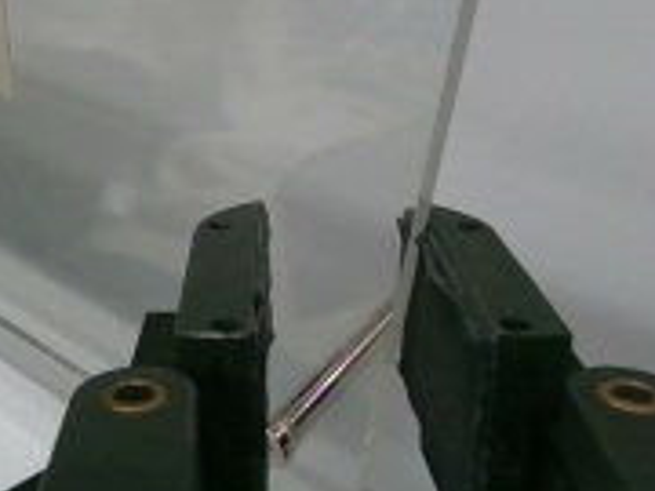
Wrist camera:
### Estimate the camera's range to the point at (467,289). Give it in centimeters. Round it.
Its depth is about 9 centimeters.

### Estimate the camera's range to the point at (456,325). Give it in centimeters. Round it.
Its depth is about 8 centimeters.

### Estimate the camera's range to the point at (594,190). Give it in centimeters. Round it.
Its depth is about 18 centimeters.

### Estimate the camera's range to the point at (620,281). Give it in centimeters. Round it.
Its depth is about 16 centimeters.

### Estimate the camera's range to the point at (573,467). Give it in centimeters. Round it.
Its depth is about 7 centimeters.

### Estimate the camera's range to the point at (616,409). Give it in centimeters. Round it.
Its depth is about 7 centimeters.

